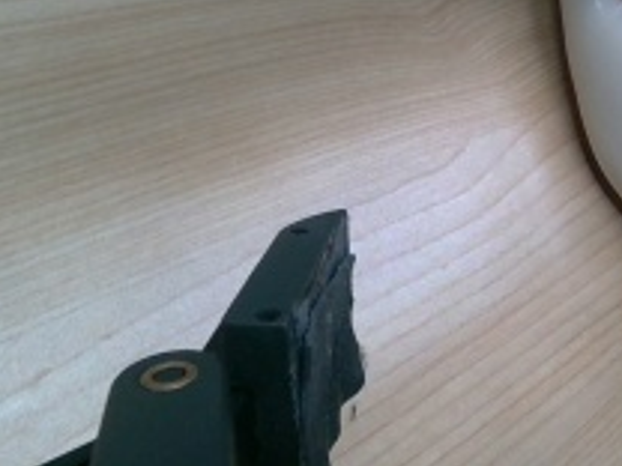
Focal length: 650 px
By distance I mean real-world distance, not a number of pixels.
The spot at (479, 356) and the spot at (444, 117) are 8 cm apart.
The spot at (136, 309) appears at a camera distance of 16 cm.
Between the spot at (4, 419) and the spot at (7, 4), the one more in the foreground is the spot at (4, 419).
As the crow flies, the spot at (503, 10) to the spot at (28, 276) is 17 cm.
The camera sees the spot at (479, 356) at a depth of 17 cm.
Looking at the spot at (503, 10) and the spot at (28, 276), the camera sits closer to the spot at (28, 276).
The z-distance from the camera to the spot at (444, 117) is 20 cm.
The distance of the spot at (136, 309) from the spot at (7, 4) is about 9 cm.
